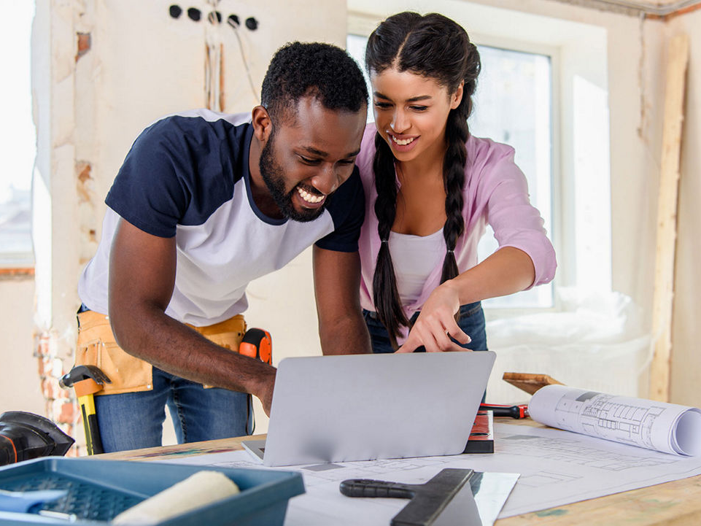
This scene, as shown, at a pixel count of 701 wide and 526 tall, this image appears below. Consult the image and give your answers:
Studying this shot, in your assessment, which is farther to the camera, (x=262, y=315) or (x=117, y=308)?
(x=262, y=315)

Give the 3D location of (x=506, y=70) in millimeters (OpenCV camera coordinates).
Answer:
(781, -964, 3629)

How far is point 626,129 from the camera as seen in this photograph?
12.0 feet

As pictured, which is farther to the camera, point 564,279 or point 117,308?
point 564,279

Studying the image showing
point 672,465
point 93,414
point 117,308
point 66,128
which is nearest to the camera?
point 672,465

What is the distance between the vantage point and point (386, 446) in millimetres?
1046

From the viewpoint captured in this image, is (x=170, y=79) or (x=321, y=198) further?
(x=170, y=79)

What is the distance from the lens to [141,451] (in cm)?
111

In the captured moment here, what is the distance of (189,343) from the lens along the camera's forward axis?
4.21 feet

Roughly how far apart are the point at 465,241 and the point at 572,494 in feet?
2.93

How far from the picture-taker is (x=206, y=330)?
5.47ft

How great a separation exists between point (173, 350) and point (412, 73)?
0.71 metres

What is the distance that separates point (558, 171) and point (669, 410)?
2861 millimetres

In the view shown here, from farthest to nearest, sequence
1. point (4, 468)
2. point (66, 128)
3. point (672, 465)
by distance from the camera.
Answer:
point (66, 128) → point (672, 465) → point (4, 468)

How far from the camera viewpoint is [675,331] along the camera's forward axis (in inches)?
146

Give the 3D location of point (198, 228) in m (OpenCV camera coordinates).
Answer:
(-0.29, -0.07, 1.44)

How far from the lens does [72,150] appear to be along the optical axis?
2523mm

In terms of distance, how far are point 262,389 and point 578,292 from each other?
107 inches

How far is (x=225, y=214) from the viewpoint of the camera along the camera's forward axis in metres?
1.45

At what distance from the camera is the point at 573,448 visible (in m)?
1.12

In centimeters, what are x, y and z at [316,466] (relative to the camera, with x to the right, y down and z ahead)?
(-5, 28, 100)

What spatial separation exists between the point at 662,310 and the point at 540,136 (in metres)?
1.09

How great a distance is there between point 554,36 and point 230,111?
183 cm
